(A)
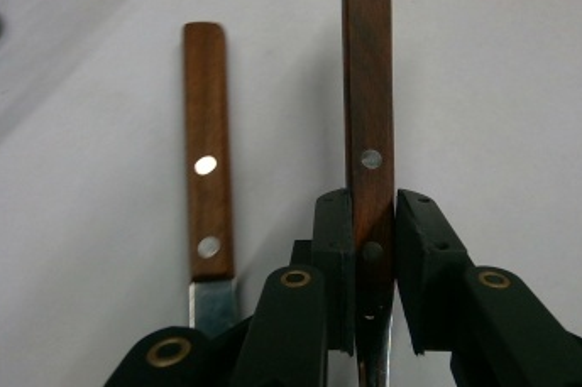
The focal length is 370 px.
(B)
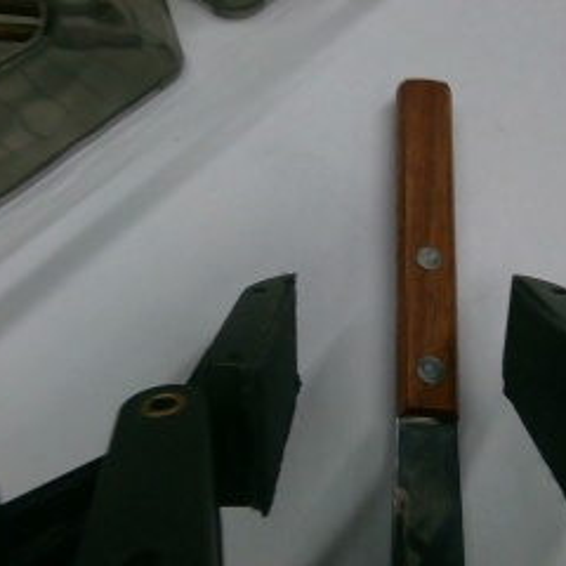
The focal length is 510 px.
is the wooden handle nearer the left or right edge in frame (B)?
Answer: Right.
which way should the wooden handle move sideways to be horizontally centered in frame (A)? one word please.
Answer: Right.
